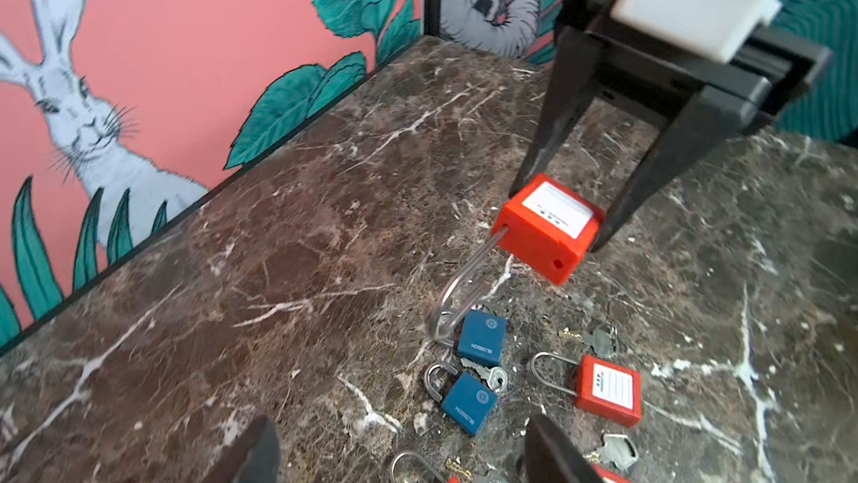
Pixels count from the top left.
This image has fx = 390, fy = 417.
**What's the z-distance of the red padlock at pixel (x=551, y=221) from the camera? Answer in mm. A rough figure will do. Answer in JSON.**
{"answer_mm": 176}

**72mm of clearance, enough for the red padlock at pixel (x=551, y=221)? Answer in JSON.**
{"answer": true}

